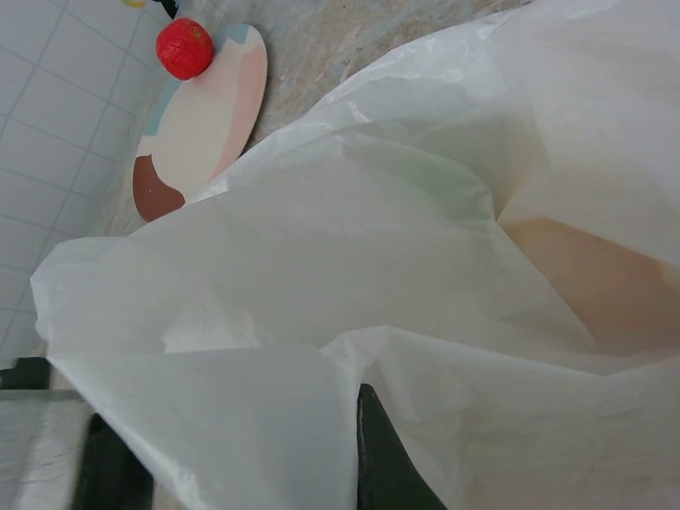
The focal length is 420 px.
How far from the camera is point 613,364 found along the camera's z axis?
176 mm

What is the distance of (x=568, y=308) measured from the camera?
19.4 centimetres

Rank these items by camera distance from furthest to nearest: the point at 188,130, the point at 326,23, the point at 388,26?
the point at 188,130 → the point at 326,23 → the point at 388,26

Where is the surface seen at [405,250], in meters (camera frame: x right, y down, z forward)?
(0.031, -0.003, 0.214)

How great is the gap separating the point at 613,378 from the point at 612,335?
0.066 ft

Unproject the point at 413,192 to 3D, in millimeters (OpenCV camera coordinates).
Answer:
(38, -35, 229)

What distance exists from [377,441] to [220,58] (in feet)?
1.714

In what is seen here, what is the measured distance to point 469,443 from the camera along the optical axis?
190 mm

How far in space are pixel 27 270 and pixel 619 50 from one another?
2.484 ft

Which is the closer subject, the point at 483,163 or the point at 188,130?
the point at 483,163

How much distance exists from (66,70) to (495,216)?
678mm

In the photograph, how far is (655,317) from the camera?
17.2 centimetres

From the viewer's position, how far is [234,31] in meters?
0.488

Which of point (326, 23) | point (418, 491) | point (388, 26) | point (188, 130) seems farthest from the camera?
point (188, 130)

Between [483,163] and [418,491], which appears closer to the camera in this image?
[418,491]

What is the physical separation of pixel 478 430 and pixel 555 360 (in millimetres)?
47

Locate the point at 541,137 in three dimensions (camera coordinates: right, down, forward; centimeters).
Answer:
(9.4, -5.6, 19.8)

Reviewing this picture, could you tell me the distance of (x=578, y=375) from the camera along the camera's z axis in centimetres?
17.7

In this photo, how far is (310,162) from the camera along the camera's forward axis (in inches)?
8.76

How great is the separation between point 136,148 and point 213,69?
0.598 feet

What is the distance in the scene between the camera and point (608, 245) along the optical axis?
191 millimetres

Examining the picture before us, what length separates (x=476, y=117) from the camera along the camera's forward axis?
0.214 meters

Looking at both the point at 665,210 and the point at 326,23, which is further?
the point at 326,23
